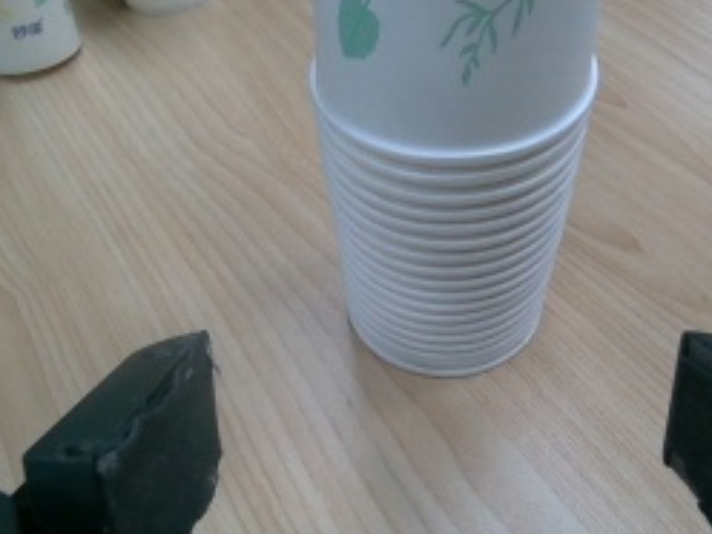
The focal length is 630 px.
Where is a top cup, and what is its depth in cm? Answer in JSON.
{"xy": [455, 70], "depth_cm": 12.4}
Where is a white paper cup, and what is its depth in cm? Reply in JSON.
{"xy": [15, 27], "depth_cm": 31.2}
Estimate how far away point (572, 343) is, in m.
0.221
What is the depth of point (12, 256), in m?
0.258
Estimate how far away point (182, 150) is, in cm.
29.1
